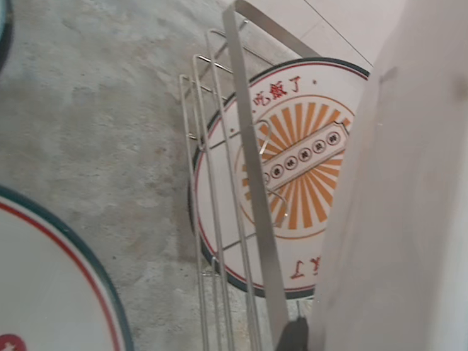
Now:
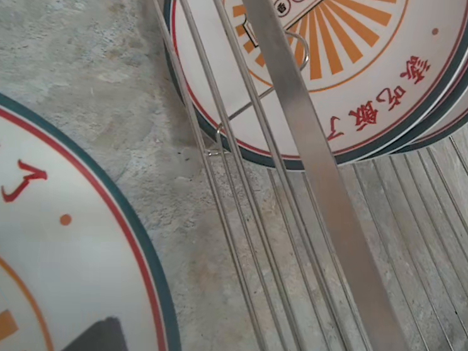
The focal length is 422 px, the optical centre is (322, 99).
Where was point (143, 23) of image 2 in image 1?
[176, 163]
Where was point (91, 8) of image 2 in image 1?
[142, 150]
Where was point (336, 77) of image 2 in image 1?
[306, 230]
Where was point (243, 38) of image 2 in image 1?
[245, 189]
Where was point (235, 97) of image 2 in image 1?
[230, 234]
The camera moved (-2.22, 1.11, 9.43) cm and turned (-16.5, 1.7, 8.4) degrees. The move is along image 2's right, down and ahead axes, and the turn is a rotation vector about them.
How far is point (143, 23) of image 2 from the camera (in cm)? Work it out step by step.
Same point in image 1: (176, 163)
Lens distortion: small, but non-square pixels can throw off triangulation
Depth ≈ 26.9 cm
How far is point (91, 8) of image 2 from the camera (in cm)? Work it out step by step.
Same point in image 1: (142, 150)
Lens distortion: small, but non-square pixels can throw off triangulation
Depth ≈ 24.4 cm
